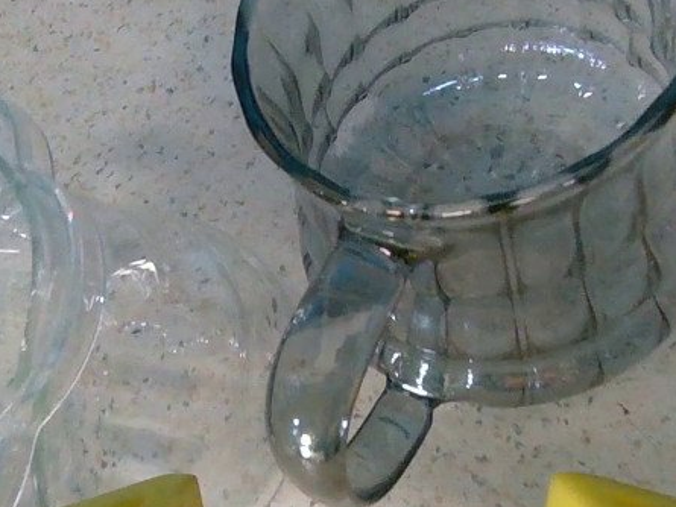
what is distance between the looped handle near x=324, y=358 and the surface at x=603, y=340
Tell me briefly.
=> Straight line: 0.075 m.
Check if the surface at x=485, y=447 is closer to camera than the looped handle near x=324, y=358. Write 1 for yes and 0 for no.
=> 0
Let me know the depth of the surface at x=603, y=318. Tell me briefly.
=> Somewhere near 0.130 m.
